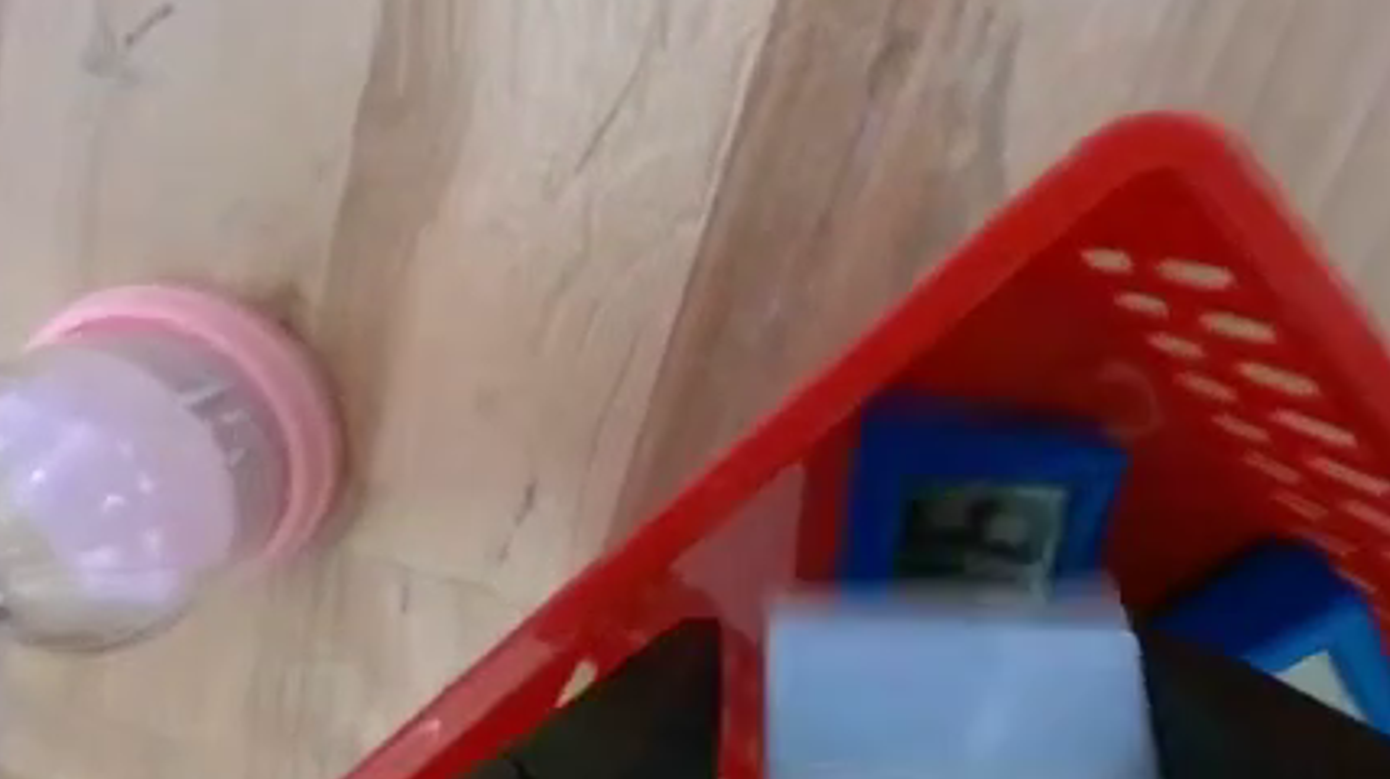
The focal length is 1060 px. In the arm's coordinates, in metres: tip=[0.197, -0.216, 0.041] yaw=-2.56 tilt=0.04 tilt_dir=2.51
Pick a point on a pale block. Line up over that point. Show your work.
Pale block: pixel (946, 744)
Spot straight below the gripper: (914, 655)
Offset right in the image ≈ 0.001 m
Offset up in the image ≈ 0.003 m
Image right, in the arm's axes = (cos(yaw), sin(yaw)) = (cos(-2.56), sin(-2.56)) = (-0.836, -0.549)
Image up, in the arm's axes = (-sin(yaw), cos(yaw)) = (0.549, -0.836)
Move = offset right × image right + offset up × image up = 0.001 × (-0.836, -0.549) + 0.003 × (0.549, -0.836) = (0.001, -0.003) m
Target = tip + move = (0.197, -0.216) + (0.001, -0.003) = (0.198, -0.219) m
Distance to move = √(0.001² + (-0.003)²) = 0.003 m
Lined up already (within 0.02 m)? 0.003 < 0.02, so yes
